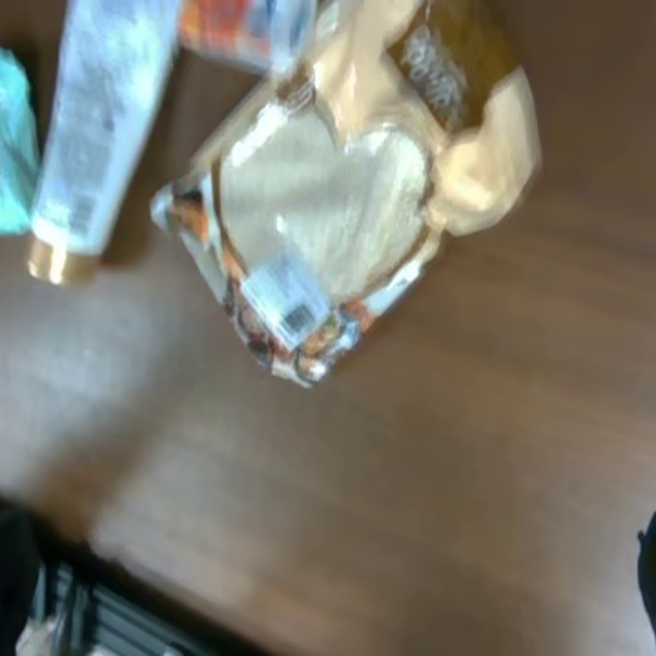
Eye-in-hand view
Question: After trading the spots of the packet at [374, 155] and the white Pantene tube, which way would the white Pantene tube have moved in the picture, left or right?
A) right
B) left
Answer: A

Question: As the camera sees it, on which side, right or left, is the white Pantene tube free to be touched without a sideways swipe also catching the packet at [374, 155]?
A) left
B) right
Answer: A

